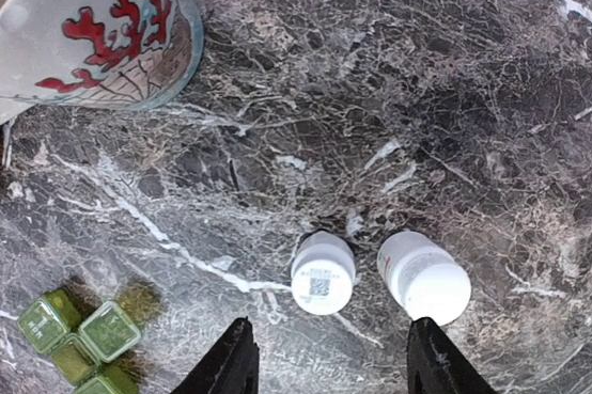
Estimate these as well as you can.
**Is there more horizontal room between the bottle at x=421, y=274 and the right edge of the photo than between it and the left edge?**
no

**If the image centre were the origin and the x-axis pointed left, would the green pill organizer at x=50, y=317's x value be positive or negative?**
positive

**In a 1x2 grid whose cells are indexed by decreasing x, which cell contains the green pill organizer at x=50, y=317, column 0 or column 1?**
column 1

